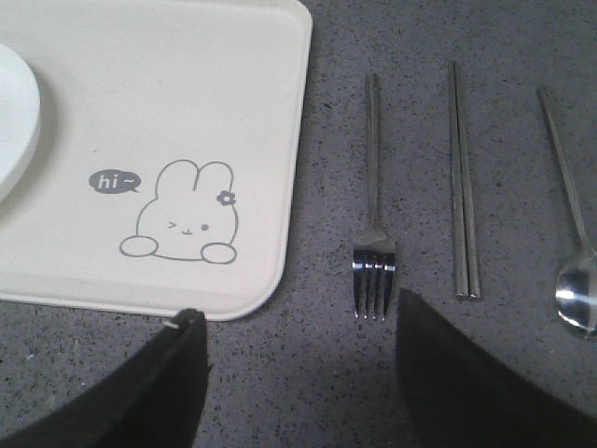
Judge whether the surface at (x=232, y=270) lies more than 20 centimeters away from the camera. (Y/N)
Y
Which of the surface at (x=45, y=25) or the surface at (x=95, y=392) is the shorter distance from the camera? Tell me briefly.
the surface at (x=95, y=392)
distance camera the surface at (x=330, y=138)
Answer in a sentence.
That's 31.2 centimeters.
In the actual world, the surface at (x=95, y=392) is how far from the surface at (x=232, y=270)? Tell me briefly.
Around 18.4 centimeters.
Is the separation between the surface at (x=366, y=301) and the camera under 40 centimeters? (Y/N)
Y
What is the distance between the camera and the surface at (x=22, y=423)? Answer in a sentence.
It's about 22.4 centimeters away.
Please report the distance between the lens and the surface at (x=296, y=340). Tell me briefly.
About 24.5 centimeters from the camera.
